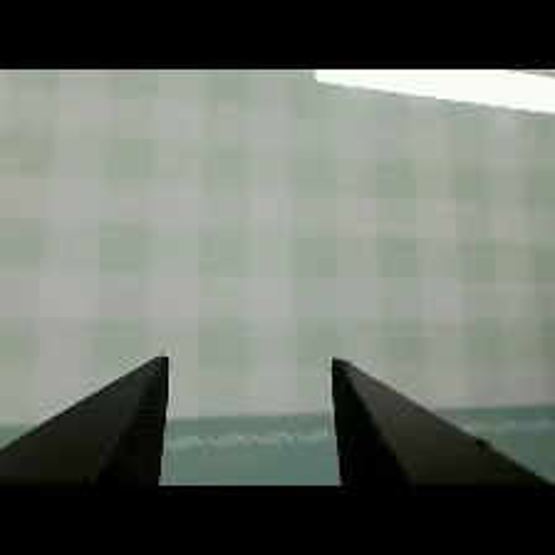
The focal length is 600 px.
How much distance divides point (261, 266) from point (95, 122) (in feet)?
0.57

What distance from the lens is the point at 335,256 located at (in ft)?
1.65

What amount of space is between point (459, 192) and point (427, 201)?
0.04 metres

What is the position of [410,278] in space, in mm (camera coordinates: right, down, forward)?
(131, -7, 515)

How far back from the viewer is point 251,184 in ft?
1.62

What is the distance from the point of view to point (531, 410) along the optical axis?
1.710ft

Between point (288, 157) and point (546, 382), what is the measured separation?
0.30m

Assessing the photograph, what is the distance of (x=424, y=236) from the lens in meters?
0.53

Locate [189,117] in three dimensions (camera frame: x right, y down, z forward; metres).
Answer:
(-0.057, -0.141, 0.494)

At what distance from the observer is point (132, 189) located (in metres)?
0.47

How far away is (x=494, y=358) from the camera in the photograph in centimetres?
52.2

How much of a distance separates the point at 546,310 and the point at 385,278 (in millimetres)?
162

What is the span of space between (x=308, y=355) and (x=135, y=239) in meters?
0.17

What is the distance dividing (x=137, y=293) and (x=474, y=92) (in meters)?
0.38

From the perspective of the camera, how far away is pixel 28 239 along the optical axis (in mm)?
442

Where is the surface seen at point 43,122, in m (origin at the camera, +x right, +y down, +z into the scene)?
(-0.167, -0.128, 0.462)

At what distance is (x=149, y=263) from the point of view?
0.46 meters

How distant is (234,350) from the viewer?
1.524 ft
